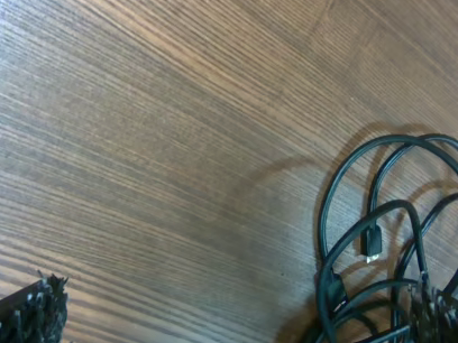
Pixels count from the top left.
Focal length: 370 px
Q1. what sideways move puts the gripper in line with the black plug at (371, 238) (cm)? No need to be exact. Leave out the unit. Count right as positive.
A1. 10

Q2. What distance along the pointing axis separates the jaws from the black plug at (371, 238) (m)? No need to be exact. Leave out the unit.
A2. 0.15

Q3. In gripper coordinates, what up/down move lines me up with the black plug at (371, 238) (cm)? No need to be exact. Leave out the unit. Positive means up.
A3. -9

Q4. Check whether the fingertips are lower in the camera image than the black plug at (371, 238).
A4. yes

